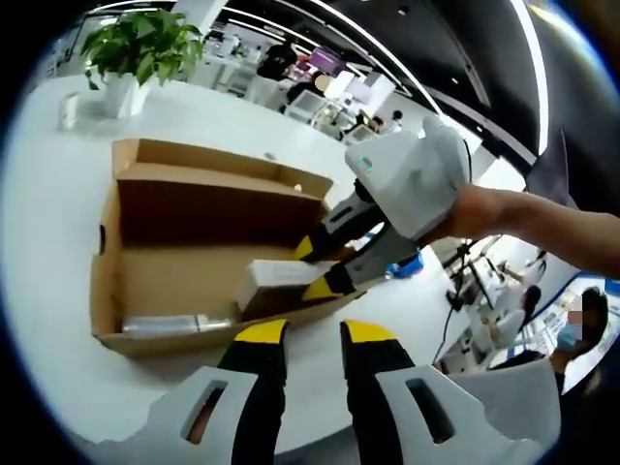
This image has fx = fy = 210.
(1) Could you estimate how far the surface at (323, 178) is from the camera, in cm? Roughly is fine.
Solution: 33 centimeters.
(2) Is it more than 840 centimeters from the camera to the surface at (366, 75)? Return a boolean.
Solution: False
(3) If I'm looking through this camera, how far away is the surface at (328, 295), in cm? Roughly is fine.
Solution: 19 centimeters.
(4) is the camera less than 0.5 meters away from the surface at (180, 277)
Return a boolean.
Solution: True
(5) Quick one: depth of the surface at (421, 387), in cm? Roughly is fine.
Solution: 5 centimeters.
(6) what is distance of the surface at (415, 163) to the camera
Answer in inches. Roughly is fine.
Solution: 4 inches.
